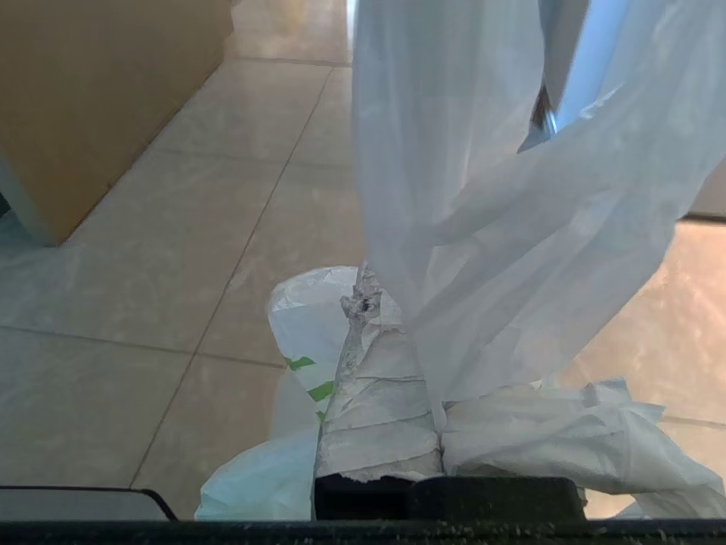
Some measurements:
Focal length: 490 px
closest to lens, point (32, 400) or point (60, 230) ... point (32, 400)
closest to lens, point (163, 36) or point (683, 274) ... point (683, 274)
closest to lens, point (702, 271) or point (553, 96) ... point (702, 271)
